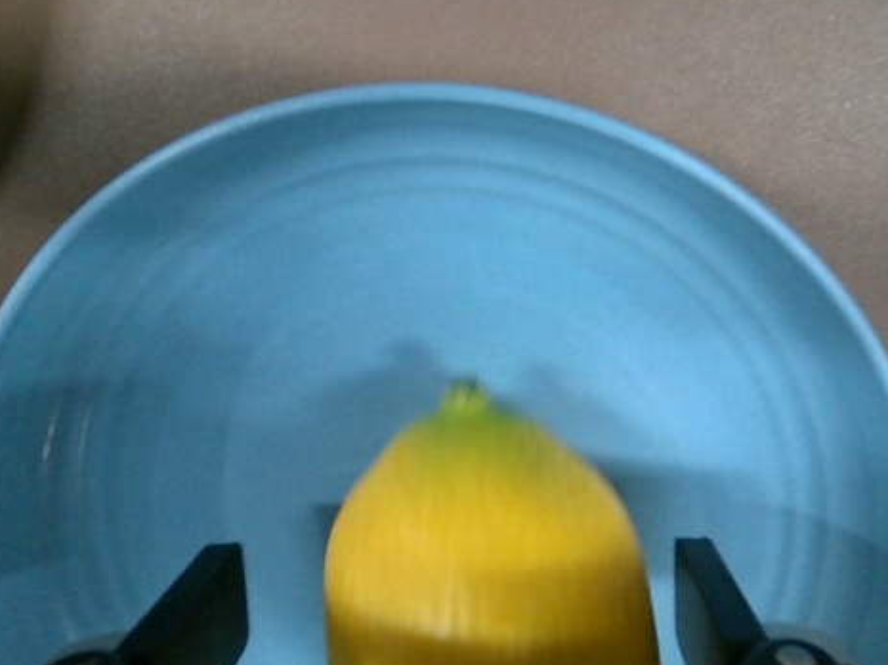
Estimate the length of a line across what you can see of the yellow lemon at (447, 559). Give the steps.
Physical span ~ 5.5 cm
Edges: (325, 559), (642, 559)
Apparent span = 642 - 325 = 317 px
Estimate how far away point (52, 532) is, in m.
0.15
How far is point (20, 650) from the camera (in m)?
0.15
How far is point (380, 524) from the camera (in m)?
0.12
